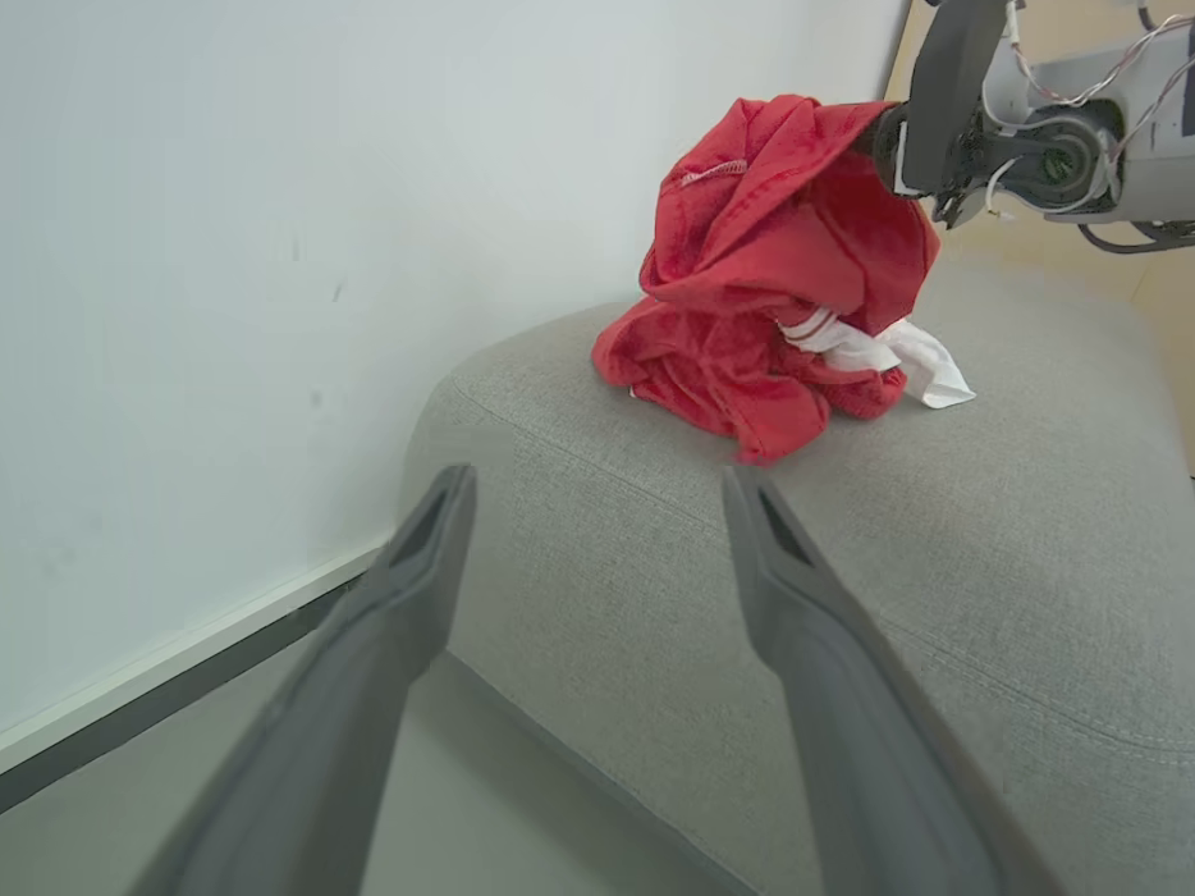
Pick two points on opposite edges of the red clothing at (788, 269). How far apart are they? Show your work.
True size ≈ 19.1 cm
Edges: (721, 432), (857, 105)
Apparent size = √((857 - 721)² + (432 - 105)²) = 354 px
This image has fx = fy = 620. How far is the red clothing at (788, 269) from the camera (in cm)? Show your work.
Distance from the camera = focal length · true size / apparent size = 620 · 19.1 / 354 = 33.5 cm
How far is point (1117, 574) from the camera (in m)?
0.34
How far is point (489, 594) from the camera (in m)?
0.45
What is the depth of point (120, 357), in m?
0.40
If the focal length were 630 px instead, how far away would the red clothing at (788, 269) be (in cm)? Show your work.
Distance from the camera = focal length · true size / apparent size = 630 · 19.1 / 354 = 34.0 cm
